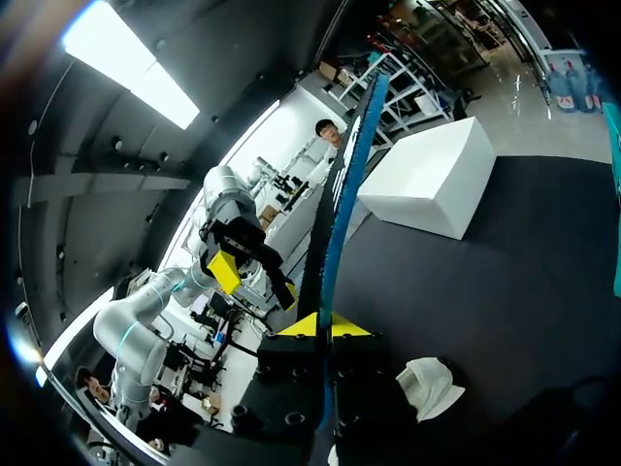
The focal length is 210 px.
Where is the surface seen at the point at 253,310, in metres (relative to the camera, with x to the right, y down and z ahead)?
(-0.802, 0.800, 2.102)

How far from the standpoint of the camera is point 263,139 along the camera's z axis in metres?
4.139

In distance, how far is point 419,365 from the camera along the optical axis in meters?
0.207

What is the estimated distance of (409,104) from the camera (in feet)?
10.814

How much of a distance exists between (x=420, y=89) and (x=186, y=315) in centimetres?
739.9

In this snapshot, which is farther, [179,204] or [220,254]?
[179,204]

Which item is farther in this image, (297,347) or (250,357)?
(250,357)

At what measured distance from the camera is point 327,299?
0.316 feet

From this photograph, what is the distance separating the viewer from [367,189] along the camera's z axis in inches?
24.49

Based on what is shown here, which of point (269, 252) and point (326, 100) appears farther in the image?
point (326, 100)

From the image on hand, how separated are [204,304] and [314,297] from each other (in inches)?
222.63

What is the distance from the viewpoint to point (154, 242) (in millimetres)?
3863

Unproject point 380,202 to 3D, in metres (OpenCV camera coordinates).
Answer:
(0.162, -0.107, 0.571)

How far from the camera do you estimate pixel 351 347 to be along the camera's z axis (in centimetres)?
7.5

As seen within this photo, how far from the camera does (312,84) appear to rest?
392.5 centimetres

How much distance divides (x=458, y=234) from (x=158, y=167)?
13.502 feet

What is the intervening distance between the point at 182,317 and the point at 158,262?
5.386ft
